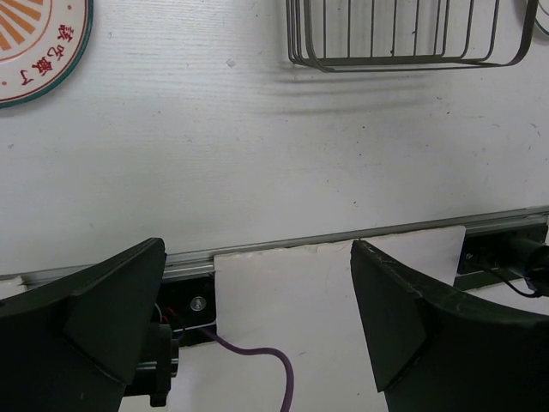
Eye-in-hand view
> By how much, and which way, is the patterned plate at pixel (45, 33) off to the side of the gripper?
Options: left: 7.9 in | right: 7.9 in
left: 7.9 in
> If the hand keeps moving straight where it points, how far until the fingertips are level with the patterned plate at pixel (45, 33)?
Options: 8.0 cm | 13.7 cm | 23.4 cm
23.4 cm
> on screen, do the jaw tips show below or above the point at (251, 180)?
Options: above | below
below
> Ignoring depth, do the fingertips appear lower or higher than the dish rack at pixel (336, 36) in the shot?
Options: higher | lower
lower
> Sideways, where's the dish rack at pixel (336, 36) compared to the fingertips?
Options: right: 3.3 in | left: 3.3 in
right: 3.3 in
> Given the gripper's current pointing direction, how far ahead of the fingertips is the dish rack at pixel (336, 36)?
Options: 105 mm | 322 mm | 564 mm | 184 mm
322 mm
